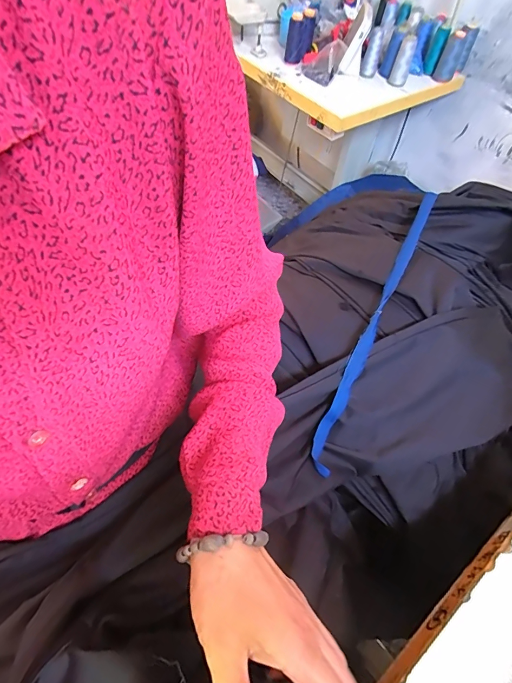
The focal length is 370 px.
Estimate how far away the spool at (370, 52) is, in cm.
109.6
